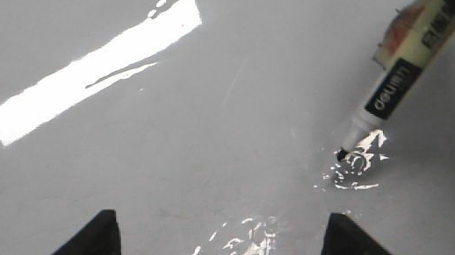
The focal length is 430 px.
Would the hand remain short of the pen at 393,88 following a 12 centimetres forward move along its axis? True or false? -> false
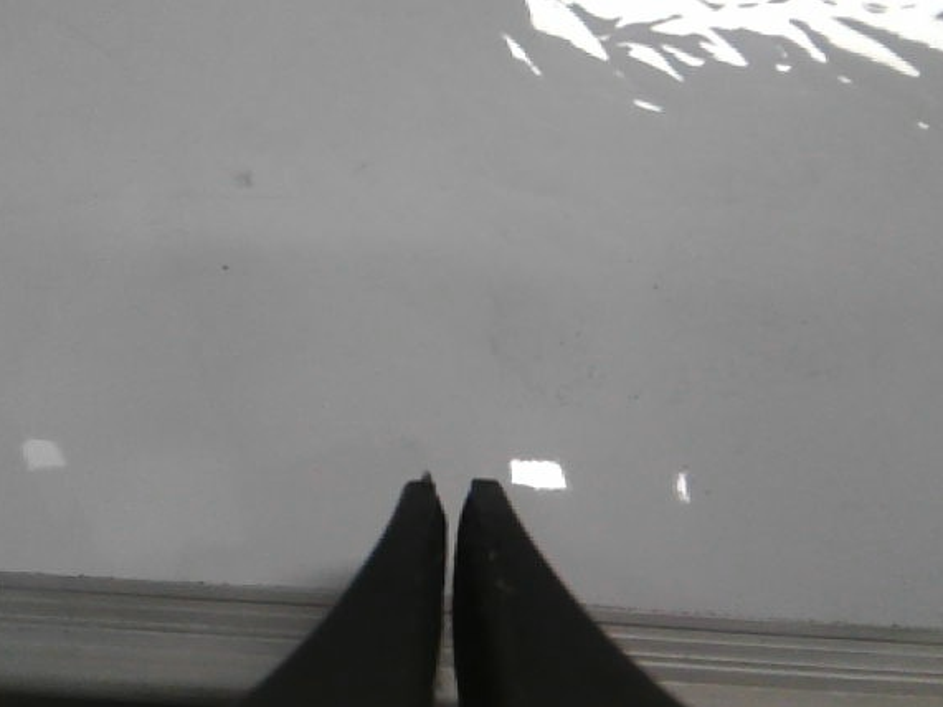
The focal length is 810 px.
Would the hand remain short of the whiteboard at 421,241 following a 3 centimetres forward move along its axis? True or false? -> true
